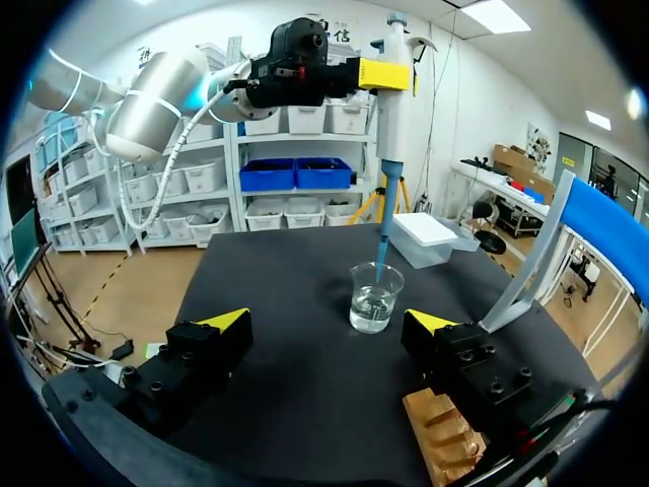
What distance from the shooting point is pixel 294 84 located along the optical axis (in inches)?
6.73

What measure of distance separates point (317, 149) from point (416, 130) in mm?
1129

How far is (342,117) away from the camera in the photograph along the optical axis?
53.78 inches

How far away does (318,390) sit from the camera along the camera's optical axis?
0.199 m

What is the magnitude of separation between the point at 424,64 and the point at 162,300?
11.001ft

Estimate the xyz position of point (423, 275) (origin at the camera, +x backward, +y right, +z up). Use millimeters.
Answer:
(-388, 185, -75)

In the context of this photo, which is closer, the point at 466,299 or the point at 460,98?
the point at 466,299

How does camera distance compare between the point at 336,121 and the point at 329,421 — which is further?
the point at 336,121

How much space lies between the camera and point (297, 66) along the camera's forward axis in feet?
0.499

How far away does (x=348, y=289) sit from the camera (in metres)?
0.355

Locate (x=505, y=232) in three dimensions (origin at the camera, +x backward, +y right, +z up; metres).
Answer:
(-2.336, 2.569, 0.061)

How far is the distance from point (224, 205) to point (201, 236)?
0.394 metres

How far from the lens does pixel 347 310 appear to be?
312 millimetres

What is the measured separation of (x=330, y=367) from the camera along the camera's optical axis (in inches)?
8.93

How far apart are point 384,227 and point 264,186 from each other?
1.455 meters

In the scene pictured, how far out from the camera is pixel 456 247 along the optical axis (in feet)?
1.372

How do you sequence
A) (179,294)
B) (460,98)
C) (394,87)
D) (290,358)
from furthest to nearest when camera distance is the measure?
1. (460,98)
2. (179,294)
3. (290,358)
4. (394,87)
